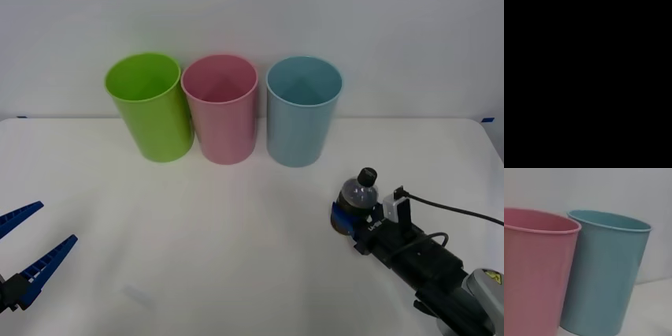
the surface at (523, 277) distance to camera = 0.45 metres
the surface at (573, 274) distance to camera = 0.60 metres
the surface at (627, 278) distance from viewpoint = 0.60 metres
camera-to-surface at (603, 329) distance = 0.61 metres
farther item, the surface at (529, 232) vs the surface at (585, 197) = the surface at (585, 197)
